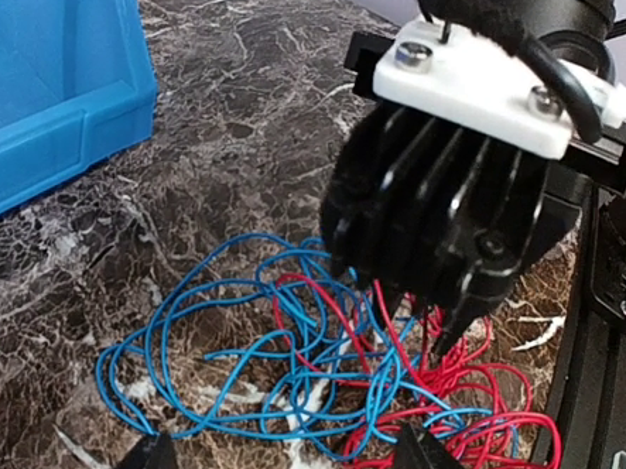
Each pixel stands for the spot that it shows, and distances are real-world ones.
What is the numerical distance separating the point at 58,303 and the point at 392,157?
174mm

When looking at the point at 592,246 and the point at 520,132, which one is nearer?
the point at 520,132

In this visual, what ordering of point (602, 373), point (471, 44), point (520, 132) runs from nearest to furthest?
point (520, 132), point (471, 44), point (602, 373)

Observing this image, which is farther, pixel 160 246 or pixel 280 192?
pixel 280 192

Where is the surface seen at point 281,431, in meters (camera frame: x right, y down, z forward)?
(-0.012, 0.081, 0.189)

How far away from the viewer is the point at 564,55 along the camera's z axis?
0.12m

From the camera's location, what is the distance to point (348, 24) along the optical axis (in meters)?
0.45

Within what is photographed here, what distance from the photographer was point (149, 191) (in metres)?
0.24

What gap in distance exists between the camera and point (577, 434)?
22.7 cm

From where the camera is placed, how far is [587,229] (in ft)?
1.16

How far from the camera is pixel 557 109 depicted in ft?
0.24

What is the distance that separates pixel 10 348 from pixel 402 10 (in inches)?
21.57

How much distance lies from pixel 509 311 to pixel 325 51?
0.861 feet

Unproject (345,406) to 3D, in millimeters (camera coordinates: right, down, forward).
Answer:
(15, 76, 205)

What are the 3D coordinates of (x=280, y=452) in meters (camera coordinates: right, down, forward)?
(-0.012, 0.088, 0.183)

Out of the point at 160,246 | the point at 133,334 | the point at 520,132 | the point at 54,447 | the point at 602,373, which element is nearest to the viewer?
the point at 520,132

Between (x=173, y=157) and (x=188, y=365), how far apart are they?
12.5cm

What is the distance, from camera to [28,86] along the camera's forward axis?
0.26 m

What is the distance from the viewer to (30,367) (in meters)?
0.17

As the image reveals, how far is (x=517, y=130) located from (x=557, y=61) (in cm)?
1.3

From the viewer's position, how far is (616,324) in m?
0.29

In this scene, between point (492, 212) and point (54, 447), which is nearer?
point (492, 212)

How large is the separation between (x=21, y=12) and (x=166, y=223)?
0.18 m
